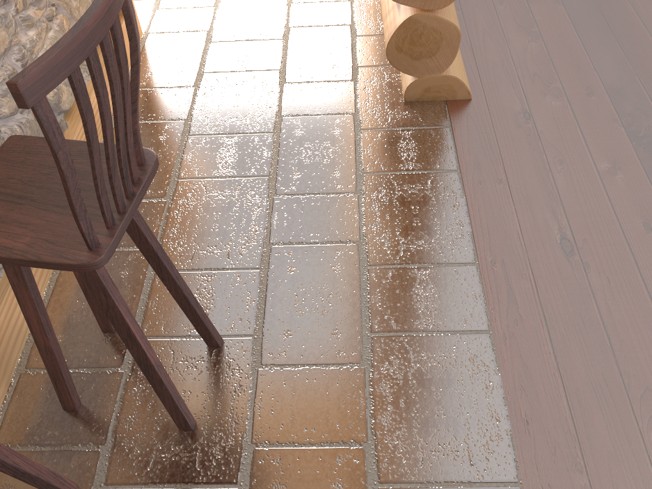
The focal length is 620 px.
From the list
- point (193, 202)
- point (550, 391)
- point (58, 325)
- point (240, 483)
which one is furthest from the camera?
point (193, 202)

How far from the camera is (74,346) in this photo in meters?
2.18

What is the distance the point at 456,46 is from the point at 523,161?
0.61 metres

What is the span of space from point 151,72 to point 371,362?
2.08 metres

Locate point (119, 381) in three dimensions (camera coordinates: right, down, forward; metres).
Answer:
(-0.70, 0.46, 2.08)

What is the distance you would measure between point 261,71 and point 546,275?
1.81m

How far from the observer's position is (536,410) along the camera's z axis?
1939 millimetres

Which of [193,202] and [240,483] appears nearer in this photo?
[240,483]

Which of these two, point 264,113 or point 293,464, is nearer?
point 293,464

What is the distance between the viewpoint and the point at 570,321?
214 centimetres

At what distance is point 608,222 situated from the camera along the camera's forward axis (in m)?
2.43

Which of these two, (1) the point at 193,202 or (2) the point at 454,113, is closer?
(1) the point at 193,202

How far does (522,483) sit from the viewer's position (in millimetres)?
1799

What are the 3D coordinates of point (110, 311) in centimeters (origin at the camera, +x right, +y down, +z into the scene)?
(-54, 17, 155)

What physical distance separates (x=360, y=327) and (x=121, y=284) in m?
0.93

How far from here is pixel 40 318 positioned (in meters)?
1.64

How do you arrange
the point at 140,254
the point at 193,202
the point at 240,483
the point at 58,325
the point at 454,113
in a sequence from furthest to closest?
the point at 454,113 → the point at 193,202 → the point at 140,254 → the point at 58,325 → the point at 240,483

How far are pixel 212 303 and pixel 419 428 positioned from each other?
0.86 metres

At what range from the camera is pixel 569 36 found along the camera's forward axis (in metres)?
3.31

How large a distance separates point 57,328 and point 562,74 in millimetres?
2595

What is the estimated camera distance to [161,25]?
360 centimetres

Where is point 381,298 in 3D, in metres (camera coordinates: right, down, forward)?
(0.20, 0.19, 2.25)

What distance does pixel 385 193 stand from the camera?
260cm
